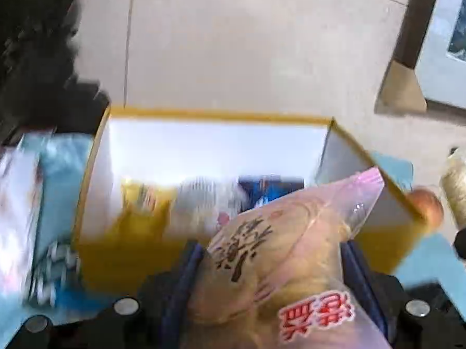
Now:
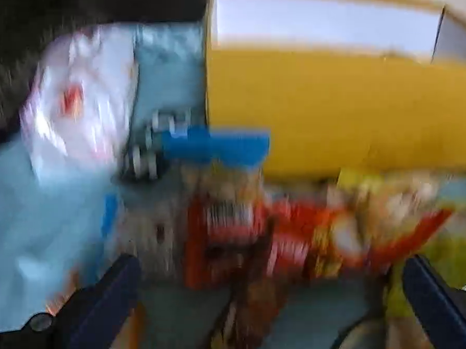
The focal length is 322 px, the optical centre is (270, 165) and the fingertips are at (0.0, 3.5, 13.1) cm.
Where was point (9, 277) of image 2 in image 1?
out of view
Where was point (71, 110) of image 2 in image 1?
out of view
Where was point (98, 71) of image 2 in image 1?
[6, 198]
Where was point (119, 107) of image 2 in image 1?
[24, 236]
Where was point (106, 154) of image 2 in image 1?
[15, 282]
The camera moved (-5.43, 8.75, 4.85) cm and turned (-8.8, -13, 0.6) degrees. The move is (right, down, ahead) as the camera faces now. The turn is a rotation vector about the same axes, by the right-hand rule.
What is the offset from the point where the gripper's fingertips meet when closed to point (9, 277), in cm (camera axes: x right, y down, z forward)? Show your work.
Same point in image 1: out of view, so can't triangulate
Estimated depth: about 15.2 cm
Right of the camera: about -17.4 cm
Down from the camera: about 7.5 cm
From the fingertips = (right, down, depth) - fingertips = (-17.4, 7.5, 15.2) - (0.0, 3.5, 13.1) = (-17.4, 4.0, 2.1) cm
Is that point where the fingertips would close? no
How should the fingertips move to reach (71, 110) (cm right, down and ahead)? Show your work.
Same point in image 1: out of view, so can't triangulate
Estimated depth: about 23.7 cm
Right of the camera: about -17.1 cm
Down from the camera: about -4.7 cm
From the fingertips = (right, down, depth) - fingertips = (-17.1, -4.7, 23.7) - (0.0, 3.5, 13.1) = (-17.1, -8.2, 10.6) cm
Is that point where the fingertips would close? no
